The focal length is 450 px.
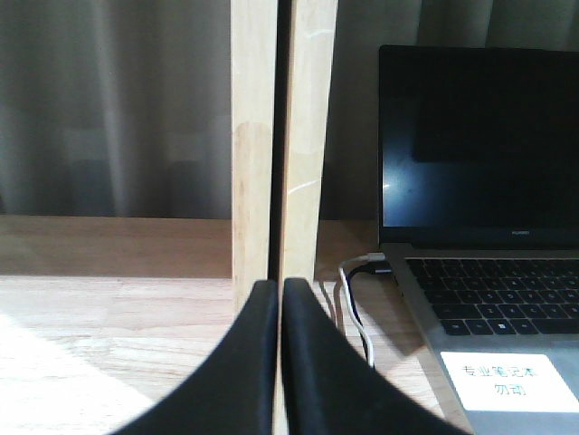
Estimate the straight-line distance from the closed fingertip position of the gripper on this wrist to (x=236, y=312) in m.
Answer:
0.07

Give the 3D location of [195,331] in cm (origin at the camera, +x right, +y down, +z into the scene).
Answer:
(-6.4, 10.3, 34.6)

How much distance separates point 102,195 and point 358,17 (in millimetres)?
380

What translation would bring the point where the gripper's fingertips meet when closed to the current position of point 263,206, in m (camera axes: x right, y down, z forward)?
(-0.007, -0.026, 0.070)

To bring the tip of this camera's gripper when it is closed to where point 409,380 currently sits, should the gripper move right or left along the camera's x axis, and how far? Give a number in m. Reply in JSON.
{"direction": "right", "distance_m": 0.089}

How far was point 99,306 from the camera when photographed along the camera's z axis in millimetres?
365

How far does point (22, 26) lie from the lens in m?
0.51

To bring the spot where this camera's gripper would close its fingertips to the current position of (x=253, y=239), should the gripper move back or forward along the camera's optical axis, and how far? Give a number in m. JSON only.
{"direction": "forward", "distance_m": 0.073}

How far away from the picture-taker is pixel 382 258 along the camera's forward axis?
1.451ft

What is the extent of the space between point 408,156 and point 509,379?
23.1 cm

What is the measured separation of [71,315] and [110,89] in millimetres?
286

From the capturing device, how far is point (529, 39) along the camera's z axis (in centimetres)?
52.3

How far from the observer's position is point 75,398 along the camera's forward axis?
0.28 m

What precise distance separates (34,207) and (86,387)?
0.36m

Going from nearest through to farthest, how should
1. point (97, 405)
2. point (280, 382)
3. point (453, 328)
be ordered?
point (280, 382), point (97, 405), point (453, 328)

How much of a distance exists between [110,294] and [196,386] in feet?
1.10

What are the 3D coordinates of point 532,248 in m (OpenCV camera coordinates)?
(0.265, 0.054, 0.470)

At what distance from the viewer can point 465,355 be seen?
32.0 cm

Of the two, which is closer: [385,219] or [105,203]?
[385,219]

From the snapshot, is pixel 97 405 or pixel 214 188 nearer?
pixel 97 405

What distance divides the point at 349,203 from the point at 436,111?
165mm

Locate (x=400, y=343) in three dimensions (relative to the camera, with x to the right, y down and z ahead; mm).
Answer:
(92, 110, 339)

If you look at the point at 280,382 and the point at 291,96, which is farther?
the point at 291,96

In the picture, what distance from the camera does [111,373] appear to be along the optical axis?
0.987 feet

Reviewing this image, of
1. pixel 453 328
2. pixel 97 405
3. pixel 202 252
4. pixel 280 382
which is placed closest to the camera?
pixel 280 382

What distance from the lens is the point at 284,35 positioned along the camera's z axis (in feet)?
0.58

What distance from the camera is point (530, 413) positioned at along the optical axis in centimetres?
27.7
